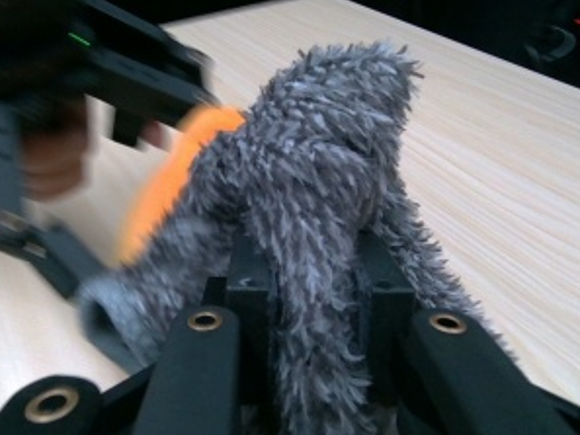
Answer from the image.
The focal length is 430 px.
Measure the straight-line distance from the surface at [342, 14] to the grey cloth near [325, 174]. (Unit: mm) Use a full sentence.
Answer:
The distance from the surface at [342, 14] to the grey cloth near [325, 174] is 617 mm.
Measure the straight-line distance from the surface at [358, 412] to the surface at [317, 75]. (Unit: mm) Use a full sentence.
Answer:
The distance from the surface at [358, 412] to the surface at [317, 75] is 66 mm.
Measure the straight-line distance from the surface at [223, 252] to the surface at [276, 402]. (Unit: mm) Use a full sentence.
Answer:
The distance from the surface at [223, 252] to the surface at [276, 402] is 33 mm.
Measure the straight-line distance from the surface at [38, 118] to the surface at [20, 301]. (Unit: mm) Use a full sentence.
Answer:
The distance from the surface at [38, 118] to the surface at [20, 301] is 128 mm.
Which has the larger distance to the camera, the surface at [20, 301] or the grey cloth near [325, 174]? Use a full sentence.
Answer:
Between the surface at [20, 301] and the grey cloth near [325, 174], the greater distance from the camera belongs to the surface at [20, 301].
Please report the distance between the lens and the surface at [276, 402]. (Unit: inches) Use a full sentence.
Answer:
The surface at [276, 402] has a depth from the camera of 3 in.
